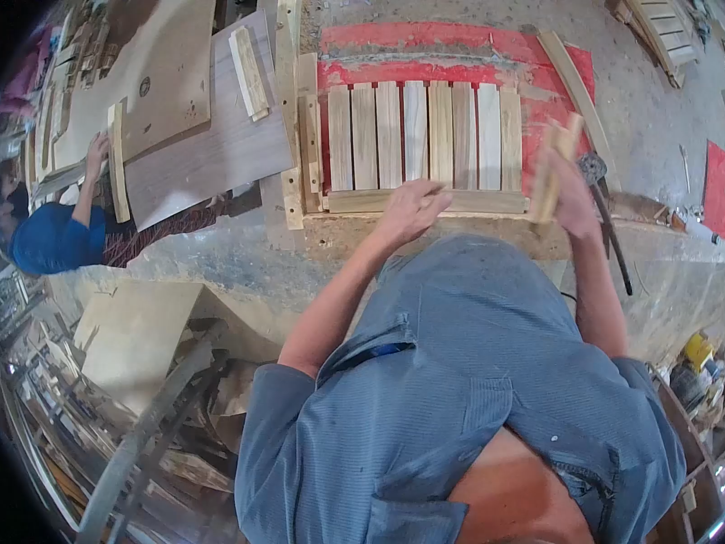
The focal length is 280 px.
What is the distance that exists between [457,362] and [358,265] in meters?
0.239

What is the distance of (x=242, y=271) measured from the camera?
5.297ft

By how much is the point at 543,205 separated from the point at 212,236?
67.42 inches

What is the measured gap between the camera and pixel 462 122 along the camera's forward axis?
1.541 feet

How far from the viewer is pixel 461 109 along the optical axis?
1.501 feet

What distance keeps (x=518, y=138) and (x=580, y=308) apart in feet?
1.170

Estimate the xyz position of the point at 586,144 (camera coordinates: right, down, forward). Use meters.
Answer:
(0.486, -0.283, 0.417)

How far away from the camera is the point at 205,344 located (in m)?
1.603

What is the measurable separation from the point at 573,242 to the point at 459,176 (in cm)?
26.7

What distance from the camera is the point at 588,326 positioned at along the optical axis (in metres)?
0.314

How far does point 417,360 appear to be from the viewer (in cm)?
21.6

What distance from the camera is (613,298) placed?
0.965 feet

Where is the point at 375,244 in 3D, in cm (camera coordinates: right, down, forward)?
(1.9, -4.1, 41.8)

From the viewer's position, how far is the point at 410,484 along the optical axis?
0.427 ft

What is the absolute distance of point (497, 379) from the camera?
18.5cm

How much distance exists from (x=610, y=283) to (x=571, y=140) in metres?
0.224

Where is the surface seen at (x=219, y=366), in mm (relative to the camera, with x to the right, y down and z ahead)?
(-1091, 711, 1827)
